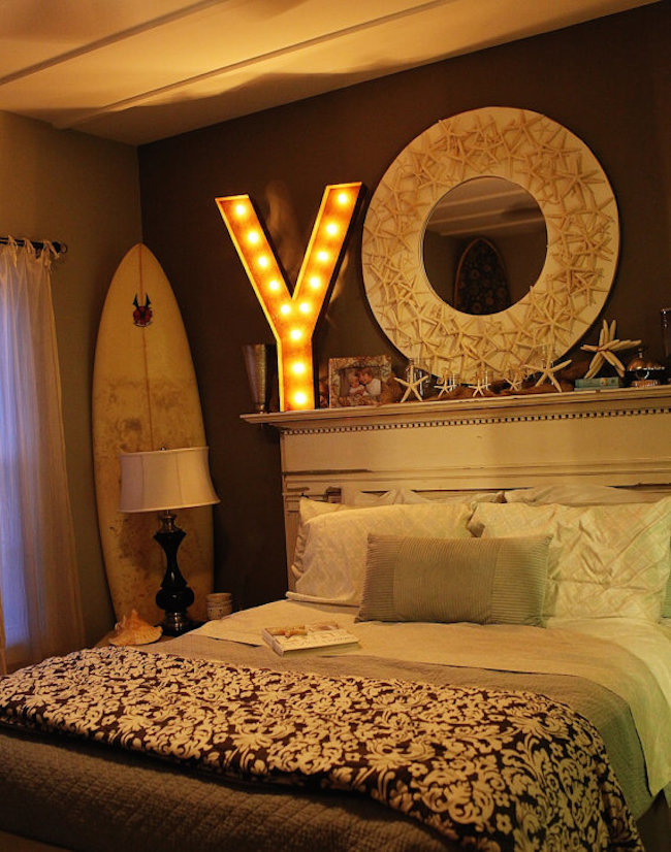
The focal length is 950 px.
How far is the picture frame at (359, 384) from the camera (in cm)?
388.3
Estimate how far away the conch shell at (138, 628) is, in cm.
371.7
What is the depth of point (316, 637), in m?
2.71
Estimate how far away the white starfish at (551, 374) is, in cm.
344.5
